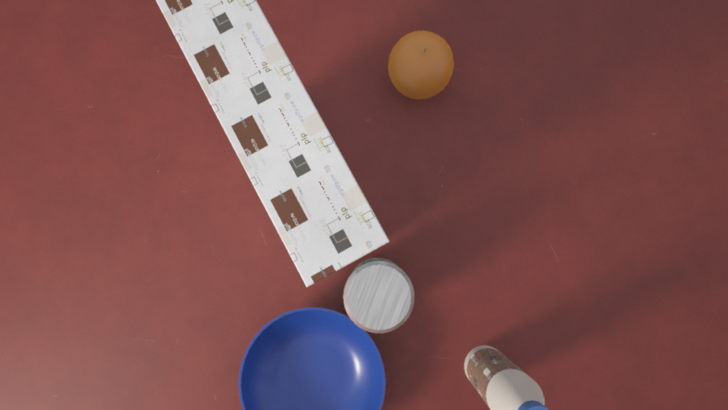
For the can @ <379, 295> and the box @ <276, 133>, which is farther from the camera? the can
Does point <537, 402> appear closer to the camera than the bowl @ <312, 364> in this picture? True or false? true
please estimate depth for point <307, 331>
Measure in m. 0.520 m
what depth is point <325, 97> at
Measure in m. 0.557 m
